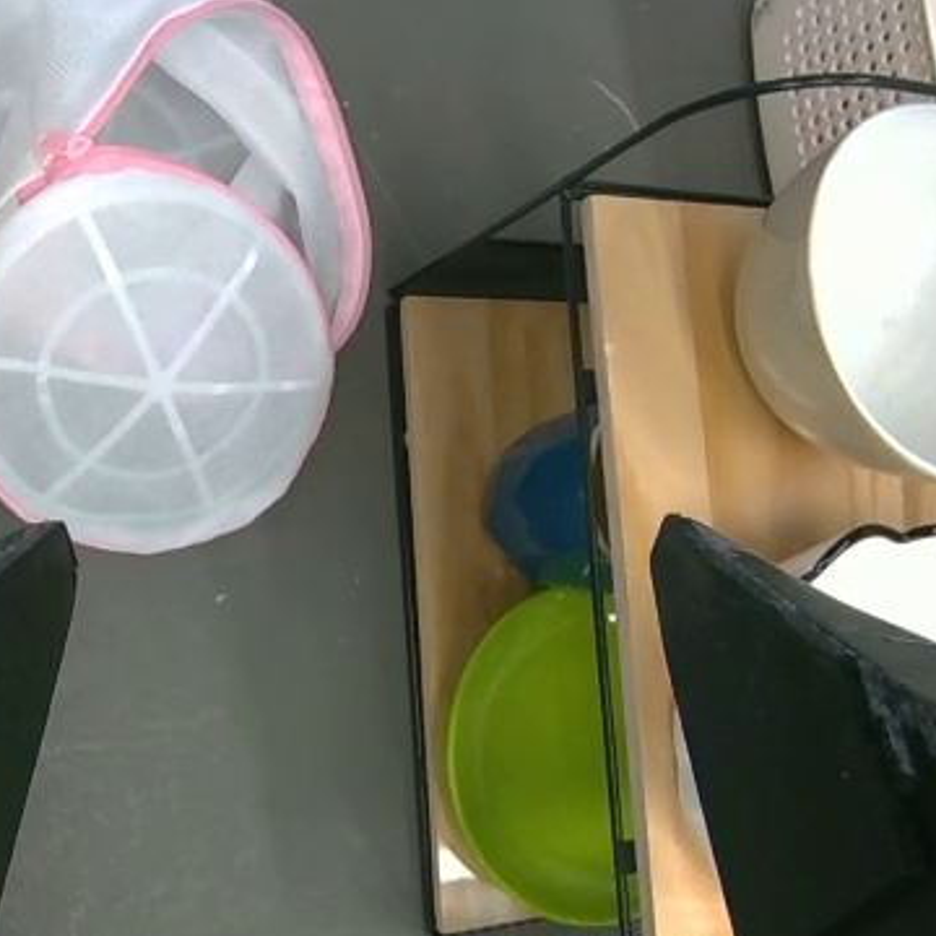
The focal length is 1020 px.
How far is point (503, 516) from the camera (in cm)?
44.3
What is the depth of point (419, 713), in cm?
46.1
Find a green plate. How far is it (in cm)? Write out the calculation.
Position in the image: (526, 726)
Endpoints: (515, 607), (537, 911)
Size in pixels = √((537 − 515)² + (911 − 607)²) = 305 px
True size ≈ 13.0 cm
Depth = focal length × true size / size in pixels = 1020 × 13.0 / 305 = 43.5 cm
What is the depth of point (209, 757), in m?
0.433
